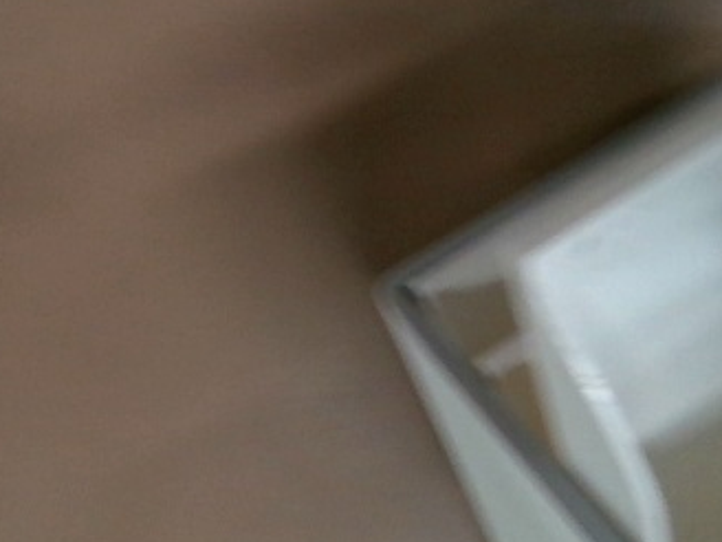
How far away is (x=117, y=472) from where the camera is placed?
456 mm

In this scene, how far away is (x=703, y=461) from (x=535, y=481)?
0.228 ft

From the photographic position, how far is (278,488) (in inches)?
20.89

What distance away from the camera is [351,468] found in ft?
1.824

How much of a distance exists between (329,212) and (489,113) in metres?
0.095

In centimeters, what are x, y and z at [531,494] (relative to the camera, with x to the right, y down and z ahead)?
(7.1, 9.6, 37.9)

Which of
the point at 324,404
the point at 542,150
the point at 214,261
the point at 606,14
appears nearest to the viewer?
the point at 214,261

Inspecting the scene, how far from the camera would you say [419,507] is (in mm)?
619

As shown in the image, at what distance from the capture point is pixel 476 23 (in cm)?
40.4

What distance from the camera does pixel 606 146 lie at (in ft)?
1.611

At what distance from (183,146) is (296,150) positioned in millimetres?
56

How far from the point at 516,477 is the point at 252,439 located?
0.554ft

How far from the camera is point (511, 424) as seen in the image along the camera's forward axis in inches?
15.29

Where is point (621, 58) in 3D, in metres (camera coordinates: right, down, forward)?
(0.133, -0.110, 0.461)

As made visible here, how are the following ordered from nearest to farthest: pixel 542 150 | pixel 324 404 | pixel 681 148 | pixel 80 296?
pixel 681 148
pixel 80 296
pixel 542 150
pixel 324 404

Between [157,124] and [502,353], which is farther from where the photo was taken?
[502,353]

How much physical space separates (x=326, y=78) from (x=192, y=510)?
27.5 centimetres

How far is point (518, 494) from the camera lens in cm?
40.7

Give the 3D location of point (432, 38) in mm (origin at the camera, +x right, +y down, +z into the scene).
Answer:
(31, -106, 397)

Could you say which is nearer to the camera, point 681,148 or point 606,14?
point 681,148

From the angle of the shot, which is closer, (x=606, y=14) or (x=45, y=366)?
(x=45, y=366)

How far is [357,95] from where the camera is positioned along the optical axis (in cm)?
39.4

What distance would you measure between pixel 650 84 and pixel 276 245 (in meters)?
0.224
